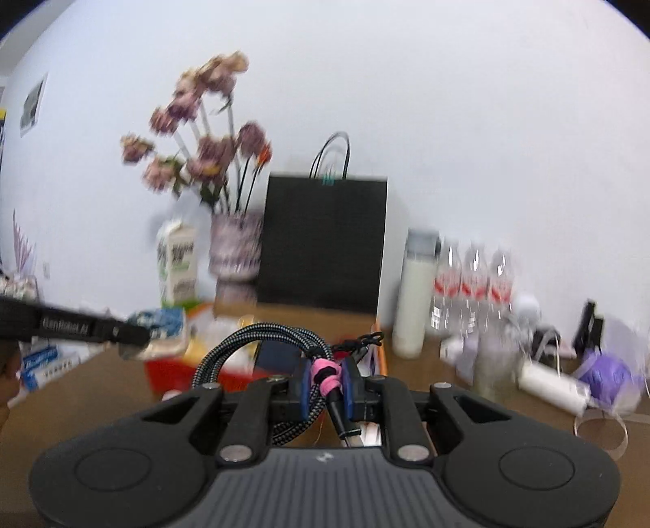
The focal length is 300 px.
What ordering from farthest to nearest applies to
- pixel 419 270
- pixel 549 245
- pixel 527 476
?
pixel 549 245, pixel 419 270, pixel 527 476

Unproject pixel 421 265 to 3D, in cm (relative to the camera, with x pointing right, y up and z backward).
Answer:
(16.5, 4.7, -50.8)

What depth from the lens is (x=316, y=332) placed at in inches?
21.82

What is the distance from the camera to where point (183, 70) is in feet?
2.116

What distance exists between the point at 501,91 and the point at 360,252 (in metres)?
0.521

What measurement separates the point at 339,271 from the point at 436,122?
40.1 centimetres

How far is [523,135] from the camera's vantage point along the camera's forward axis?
51.2 cm

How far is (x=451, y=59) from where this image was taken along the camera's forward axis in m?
0.500

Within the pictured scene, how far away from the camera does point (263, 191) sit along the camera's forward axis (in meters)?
0.686

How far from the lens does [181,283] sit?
1.958 ft

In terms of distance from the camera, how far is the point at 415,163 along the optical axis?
596 mm

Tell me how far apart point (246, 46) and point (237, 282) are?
644 mm

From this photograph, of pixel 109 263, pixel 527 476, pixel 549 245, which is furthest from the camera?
pixel 109 263

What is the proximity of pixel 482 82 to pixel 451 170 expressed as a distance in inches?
9.70

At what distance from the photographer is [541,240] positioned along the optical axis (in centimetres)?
56.4

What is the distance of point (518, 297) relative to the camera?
575 mm

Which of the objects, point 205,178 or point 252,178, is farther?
point 252,178

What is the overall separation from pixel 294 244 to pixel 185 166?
1.030ft

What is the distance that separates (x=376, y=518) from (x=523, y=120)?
0.774 m

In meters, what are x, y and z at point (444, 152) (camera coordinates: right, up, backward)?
(0.258, 0.305, -0.574)

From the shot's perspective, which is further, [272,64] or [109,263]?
[109,263]

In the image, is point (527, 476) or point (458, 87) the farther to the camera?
point (458, 87)

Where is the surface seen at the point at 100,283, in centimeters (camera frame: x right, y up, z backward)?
(-88.1, 3.4, -94.1)
